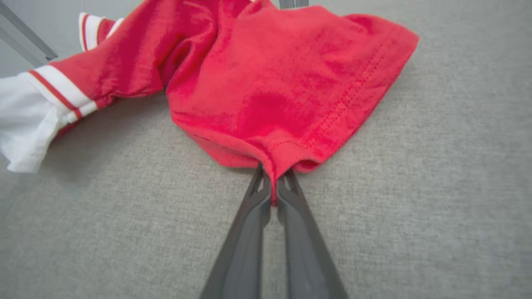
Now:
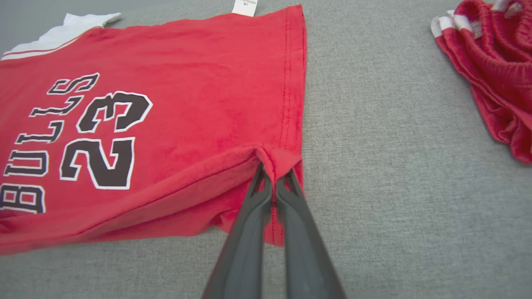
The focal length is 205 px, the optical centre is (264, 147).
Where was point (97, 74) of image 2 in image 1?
moved
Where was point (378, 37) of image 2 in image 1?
out of view
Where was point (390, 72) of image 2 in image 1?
out of view
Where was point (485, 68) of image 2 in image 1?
out of view
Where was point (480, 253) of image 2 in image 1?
out of view
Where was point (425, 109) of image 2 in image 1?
out of view
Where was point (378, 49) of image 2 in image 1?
out of view
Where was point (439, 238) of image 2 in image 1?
out of view
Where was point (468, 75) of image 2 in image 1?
out of view
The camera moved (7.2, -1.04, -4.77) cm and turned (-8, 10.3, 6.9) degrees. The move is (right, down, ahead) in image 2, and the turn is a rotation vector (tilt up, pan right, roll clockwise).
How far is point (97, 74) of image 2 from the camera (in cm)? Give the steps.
Same point in image 1: it moved, so can't triangulate
Depth by eye ~ 22.2 cm
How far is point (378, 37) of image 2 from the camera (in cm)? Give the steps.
Same point in image 1: out of view, so can't triangulate
Depth by eye ~ 20.6 cm
